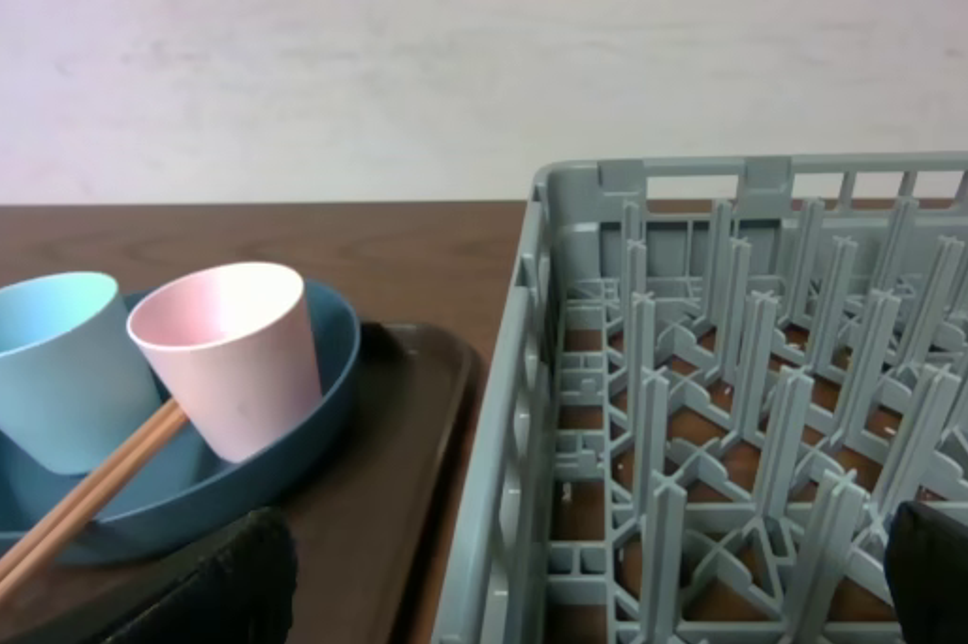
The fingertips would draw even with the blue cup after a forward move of 16.7 centimetres.
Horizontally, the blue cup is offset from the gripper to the left.
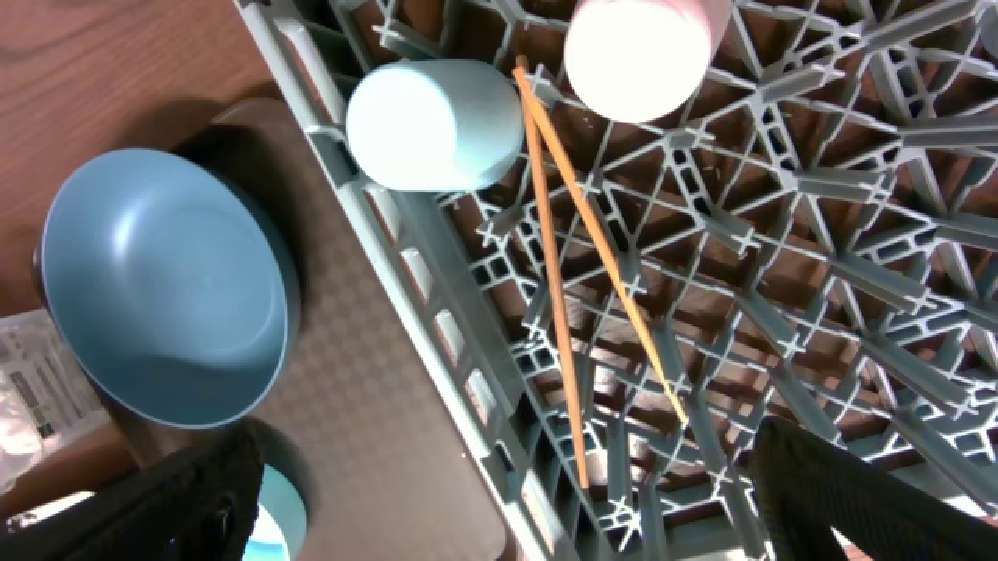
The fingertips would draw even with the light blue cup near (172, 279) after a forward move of 29.1 centimetres.
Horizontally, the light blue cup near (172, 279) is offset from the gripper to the left.
